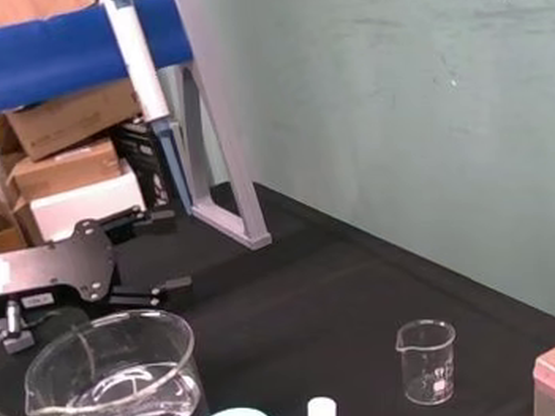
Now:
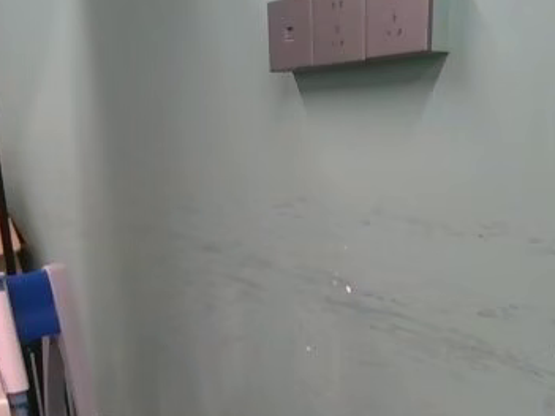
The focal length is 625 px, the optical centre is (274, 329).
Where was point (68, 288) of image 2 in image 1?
[195, 7]
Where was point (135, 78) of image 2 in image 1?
out of view
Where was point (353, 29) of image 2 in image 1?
out of view
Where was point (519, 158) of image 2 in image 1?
out of view
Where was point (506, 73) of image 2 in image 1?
out of view
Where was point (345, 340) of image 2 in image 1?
[498, 60]
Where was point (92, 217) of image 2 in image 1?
out of view
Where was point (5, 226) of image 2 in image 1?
hidden
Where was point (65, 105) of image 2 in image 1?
out of view
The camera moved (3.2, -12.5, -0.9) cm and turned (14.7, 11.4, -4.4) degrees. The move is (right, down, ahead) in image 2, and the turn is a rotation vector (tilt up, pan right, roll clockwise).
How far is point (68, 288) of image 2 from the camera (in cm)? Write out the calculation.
Match in image 1: (195, 7)
Lens distortion: small
With the camera's turn undone = (195, 7) rotated by (-14.7, -11.4, 4.4) degrees = (95, 172)
Shift in y = 172 − 288 = -116 px
Pixels from centre = 172 − 329 = -157 px
Depth = (focal length × move down − pixels from centre × move ahead) ÷ shift = (625 × (-12.5) − (-157) × (-0.9)) ÷ (-116) = (-7812.5 − 141.3) ÷ (-116) = -7953.8 ÷ (-116) = 68.6 cm
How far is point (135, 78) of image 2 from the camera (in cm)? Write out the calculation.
Match in image 1: out of view, so can't triangulate
Depth by eye ≈ 120.0 cm
